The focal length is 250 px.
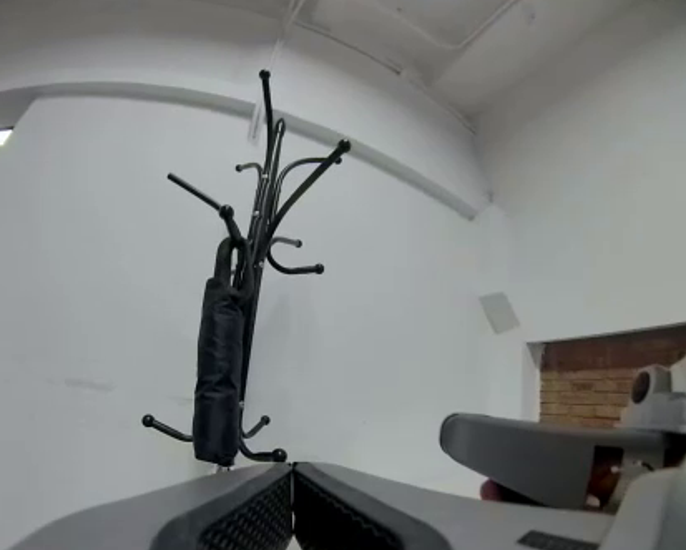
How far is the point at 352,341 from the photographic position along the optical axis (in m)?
0.87

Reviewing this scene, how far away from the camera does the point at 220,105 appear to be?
98.7cm

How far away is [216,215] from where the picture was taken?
0.80 metres

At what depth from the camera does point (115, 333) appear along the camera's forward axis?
505 mm

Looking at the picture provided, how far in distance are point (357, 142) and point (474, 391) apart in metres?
1.34

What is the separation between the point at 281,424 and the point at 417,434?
57.8cm

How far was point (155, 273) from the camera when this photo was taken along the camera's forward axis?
0.62 m

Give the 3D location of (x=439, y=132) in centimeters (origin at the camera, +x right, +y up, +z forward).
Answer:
(70.0, 102.6, 174.8)

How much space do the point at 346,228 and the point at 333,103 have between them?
29.62 inches

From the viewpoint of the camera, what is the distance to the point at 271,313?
762 millimetres

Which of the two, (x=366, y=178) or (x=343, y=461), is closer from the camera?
(x=343, y=461)

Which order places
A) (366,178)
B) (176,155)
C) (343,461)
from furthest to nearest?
(366,178)
(176,155)
(343,461)

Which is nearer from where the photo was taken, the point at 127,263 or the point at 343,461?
the point at 127,263

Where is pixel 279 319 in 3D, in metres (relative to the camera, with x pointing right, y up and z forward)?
(-0.199, -0.140, 0.768)

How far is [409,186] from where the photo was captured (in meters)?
1.41

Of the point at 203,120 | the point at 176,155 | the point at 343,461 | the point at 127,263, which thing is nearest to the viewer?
the point at 127,263

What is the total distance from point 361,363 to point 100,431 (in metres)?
0.86

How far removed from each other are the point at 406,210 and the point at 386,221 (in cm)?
18.7

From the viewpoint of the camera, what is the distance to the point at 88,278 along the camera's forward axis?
1.688 feet

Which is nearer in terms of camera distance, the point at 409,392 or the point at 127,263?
the point at 127,263

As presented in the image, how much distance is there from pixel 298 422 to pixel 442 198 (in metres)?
1.44

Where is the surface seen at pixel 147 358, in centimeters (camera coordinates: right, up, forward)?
(-53.2, -20.9, 52.6)

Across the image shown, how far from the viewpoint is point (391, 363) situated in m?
0.93
